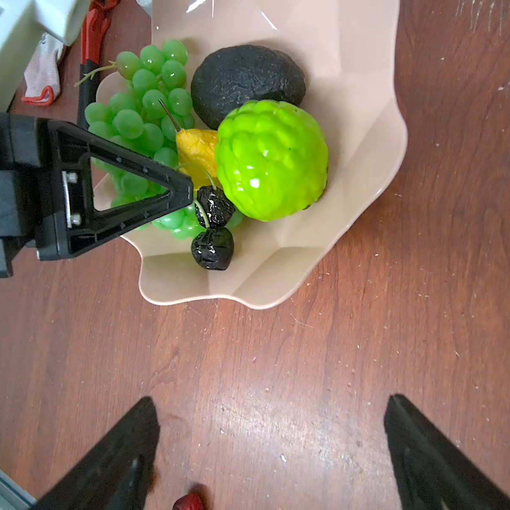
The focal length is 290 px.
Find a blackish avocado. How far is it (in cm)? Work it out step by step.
Pixel: (243, 73)
Edge pixels: (192, 96), (298, 66)
Size in pixels = sqrt((298 - 192)**2 + (96 - 66)**2) = 110 px
Actual size ~ 8.2 cm
Distance = focal length * actual size / size in pixels = 290 * 8.2 / 110 = 21.6 cm
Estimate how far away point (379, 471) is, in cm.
19.4
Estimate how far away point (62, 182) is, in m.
0.15
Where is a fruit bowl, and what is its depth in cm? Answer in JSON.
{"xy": [337, 36], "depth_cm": 19.7}
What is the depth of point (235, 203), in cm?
19.3
